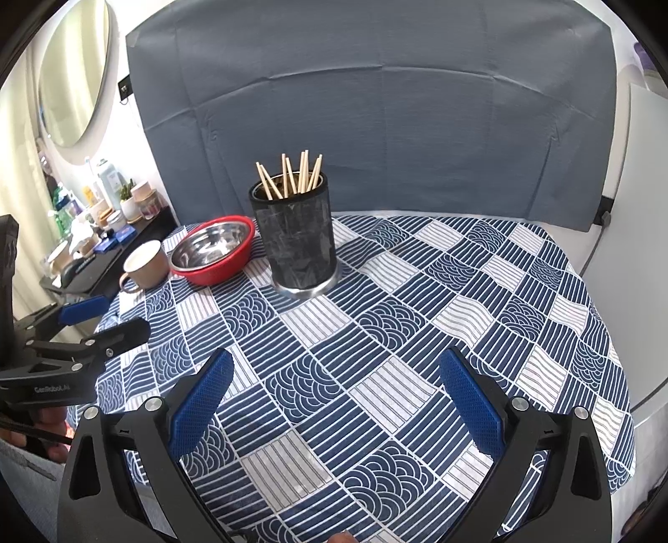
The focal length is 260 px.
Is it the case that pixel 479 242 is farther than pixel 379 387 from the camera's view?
Yes

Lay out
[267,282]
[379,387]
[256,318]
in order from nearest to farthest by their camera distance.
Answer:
[379,387] → [256,318] → [267,282]

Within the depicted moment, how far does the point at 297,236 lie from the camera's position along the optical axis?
32.2 centimetres

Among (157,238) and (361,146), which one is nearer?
(361,146)

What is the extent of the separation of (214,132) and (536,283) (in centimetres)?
70.7

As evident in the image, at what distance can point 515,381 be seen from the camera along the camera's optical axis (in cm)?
24.1

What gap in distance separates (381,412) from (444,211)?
439 mm

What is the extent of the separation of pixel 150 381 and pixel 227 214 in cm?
44.6

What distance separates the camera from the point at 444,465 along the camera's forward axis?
192 mm

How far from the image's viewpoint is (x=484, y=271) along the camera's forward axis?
0.382 meters

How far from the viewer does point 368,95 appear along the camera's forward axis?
37.1cm

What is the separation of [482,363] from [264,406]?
27.3 centimetres

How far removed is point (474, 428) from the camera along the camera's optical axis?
0.072 metres

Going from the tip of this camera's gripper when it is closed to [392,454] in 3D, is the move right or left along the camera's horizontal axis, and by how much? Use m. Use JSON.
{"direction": "right", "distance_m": 0.060}

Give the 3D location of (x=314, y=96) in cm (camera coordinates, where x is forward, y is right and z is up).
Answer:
(38.4, -3.5, 33.4)

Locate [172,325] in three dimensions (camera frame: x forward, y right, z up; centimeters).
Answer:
(37.2, -27.5, -8.0)

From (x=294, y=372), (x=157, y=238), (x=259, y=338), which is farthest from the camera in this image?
(x=157, y=238)

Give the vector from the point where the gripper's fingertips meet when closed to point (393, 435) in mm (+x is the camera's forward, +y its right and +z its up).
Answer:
(100, 62, -130)

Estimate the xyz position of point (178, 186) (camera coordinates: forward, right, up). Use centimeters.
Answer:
(55.9, -41.1, 24.2)

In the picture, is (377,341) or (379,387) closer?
(379,387)

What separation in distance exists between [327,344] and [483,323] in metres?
0.219

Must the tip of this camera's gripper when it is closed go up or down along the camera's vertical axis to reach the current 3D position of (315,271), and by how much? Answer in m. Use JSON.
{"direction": "up", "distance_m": 0.046}

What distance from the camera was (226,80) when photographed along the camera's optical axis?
0.364 m

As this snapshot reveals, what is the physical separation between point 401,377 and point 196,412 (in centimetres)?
25.0

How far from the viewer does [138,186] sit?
51.6cm

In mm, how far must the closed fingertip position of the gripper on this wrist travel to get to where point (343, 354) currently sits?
190

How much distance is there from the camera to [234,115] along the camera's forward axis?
0.419 metres
